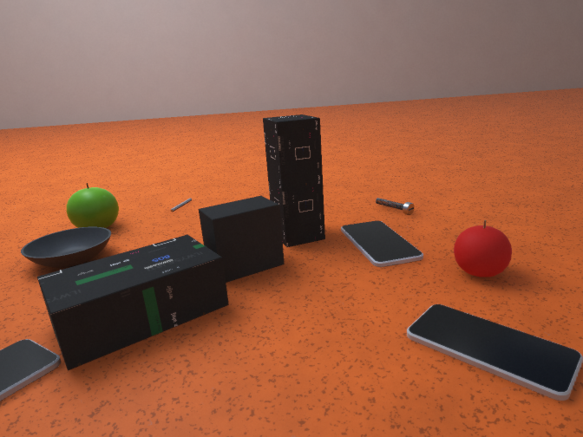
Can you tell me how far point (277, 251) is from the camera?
57.0 cm

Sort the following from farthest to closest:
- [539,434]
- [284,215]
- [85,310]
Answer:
[284,215], [85,310], [539,434]

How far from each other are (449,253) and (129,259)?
1.384ft

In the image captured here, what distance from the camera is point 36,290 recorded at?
56.2cm

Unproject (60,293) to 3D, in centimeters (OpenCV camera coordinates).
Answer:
(-22.5, 7.3, 41.4)

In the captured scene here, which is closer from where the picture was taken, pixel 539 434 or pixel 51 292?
pixel 539 434

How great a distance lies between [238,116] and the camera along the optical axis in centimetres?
274.6

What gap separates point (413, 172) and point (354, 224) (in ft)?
1.357

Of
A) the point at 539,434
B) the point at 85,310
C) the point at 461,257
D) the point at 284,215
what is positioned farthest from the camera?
the point at 284,215

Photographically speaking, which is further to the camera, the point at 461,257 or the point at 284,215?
the point at 284,215

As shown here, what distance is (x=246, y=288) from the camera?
1.723 feet

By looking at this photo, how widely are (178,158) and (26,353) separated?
106.8 cm

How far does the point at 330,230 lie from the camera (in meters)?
0.694

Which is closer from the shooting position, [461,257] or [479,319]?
[479,319]

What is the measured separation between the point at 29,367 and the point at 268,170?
39.6cm

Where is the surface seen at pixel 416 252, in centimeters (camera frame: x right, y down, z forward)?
(17.6, 4.8, 56.8)

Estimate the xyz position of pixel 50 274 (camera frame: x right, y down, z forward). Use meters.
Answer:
(-0.259, 0.060, 0.458)

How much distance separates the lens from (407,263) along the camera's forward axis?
0.558 metres

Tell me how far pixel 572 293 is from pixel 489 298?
0.096 meters

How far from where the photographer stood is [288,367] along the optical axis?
37.8cm

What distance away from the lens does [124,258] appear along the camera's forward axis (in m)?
0.483

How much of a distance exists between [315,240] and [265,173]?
0.508 m

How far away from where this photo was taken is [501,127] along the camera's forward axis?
5.383 ft
